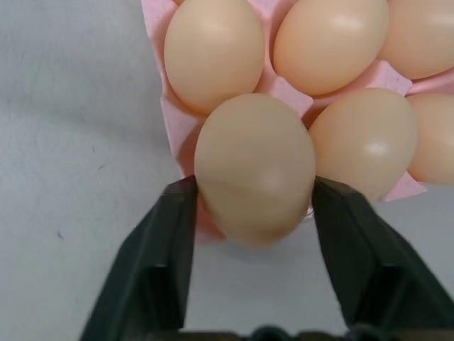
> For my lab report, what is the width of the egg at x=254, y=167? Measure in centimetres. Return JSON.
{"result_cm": 4.0}
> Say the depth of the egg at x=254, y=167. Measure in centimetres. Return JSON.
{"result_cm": 8.2}
